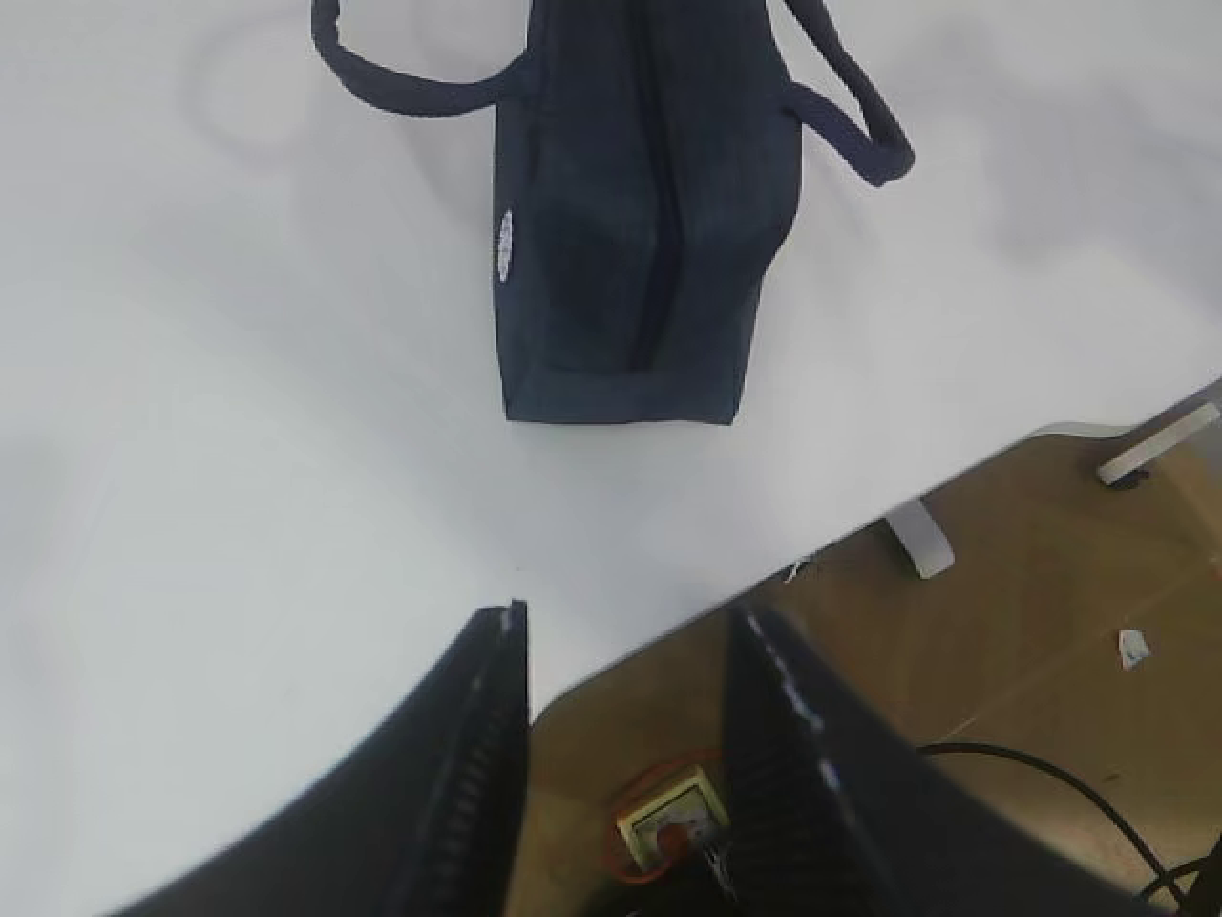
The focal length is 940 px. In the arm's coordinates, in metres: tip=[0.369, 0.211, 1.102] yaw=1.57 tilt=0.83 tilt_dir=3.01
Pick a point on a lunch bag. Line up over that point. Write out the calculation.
Lunch bag: at (684, 239)
Where the gripper would land: (511, 829)
Gap right in the image ≈ 0.046 m
Gap up in the image ≈ 0.198 m
Image right, in the arm's axes = (cos(yaw), sin(yaw)) = (cos(1.57), sin(1.57)) = (0.001, 1.000)
Image up, in the arm's axes = (-sin(yaw), cos(yaw)) = (-1.000, 0.001)
Move = gap right * image right + gap up * image up = 0.046 * (0.001, 1.000) + 0.198 * (-1.000, 0.001) = (-0.198, 0.046) m
New position = tip + move = (0.369, 0.211) + (-0.198, 0.046) = (0.171, 0.257) m
Distance to move = sqrt((-0.198)^2 + 0.046^2) = 0.203 m
Lined up before the move (within 0.02 m)? 0.203 >= 0.02, so no
